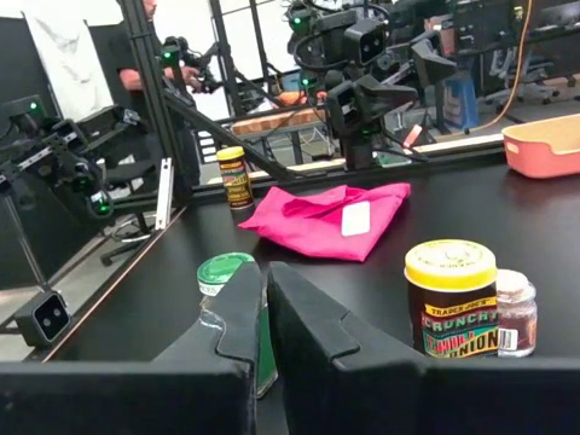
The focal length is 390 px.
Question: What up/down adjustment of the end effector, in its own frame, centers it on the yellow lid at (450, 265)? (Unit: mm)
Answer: down by 51

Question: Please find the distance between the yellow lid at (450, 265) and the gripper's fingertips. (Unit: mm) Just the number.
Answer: 163

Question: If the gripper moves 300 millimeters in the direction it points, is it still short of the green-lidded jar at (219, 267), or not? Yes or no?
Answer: No.

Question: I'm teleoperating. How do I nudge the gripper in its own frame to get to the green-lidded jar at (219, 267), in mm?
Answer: left by 21, then down by 81, then forward by 159

